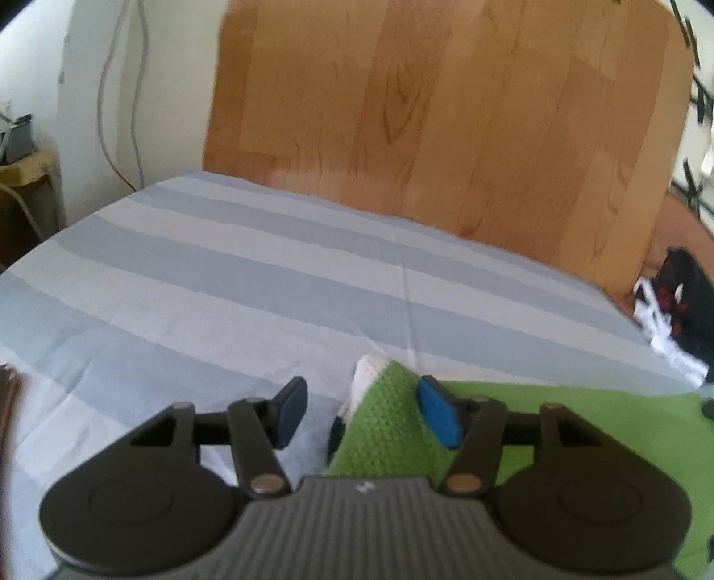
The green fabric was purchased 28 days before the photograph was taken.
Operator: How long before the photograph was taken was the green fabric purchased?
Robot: 28 days
Operator: What's the camera's distance to the spot at (540, 561)?
Robot: 35mm
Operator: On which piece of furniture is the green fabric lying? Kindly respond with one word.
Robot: Bed
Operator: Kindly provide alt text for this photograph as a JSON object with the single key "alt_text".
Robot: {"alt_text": "A black gripper positioned at a green cloth on a bed with a striped sheet and a wooden headboard."}
Operator: Work out whether the spot at (221, 205) or the spot at (607, 267) is the more distant one.
Robot: the spot at (607, 267)
Operator: Estimate depth: the wooden headboard located at (446, 116).
Robot: 417mm
Operator: which one is more distant the striped bed sheet located at (250, 277) or the spot at (292, 183)
Robot: the spot at (292, 183)
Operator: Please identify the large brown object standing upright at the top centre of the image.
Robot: A wooden headboard
